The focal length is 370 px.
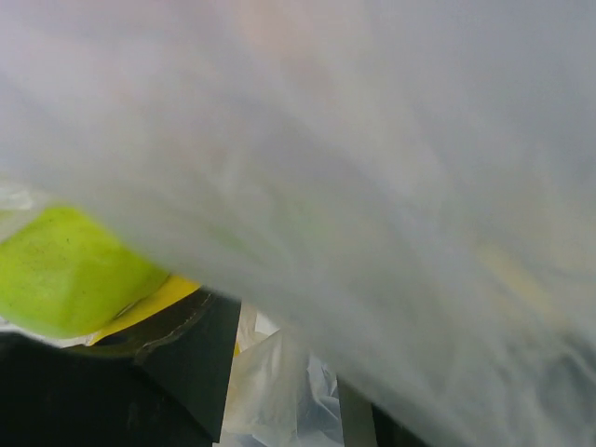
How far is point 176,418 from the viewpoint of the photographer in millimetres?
60

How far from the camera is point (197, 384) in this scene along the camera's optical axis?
0.235 feet

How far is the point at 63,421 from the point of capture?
0.119ft

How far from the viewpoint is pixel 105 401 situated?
4.4cm

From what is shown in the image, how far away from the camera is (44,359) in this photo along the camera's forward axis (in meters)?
0.034

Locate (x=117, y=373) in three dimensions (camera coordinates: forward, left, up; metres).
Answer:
(0.045, 0.023, -0.018)

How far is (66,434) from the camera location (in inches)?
1.44

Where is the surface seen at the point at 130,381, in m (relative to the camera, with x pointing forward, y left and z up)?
(0.045, 0.021, -0.019)

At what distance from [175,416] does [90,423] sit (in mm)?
20

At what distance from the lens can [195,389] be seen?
0.230 feet

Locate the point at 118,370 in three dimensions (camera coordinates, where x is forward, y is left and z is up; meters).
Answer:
(0.042, 0.021, -0.017)

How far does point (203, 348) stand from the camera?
0.237 feet

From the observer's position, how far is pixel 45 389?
3.3 centimetres
